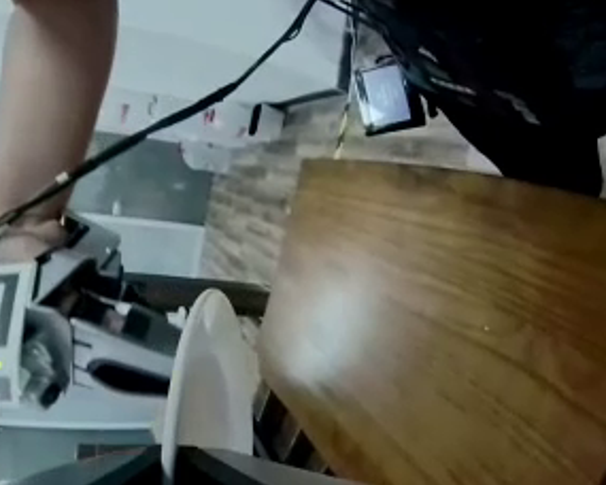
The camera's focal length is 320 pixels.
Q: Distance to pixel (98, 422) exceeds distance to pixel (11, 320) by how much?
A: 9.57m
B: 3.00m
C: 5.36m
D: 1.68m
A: B
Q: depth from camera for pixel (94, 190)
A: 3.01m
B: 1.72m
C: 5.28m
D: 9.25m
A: A
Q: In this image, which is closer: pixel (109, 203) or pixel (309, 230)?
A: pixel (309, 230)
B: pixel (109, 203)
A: A
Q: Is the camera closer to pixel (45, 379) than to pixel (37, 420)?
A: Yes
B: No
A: A
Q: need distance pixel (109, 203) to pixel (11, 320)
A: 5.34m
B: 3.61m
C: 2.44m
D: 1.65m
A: B
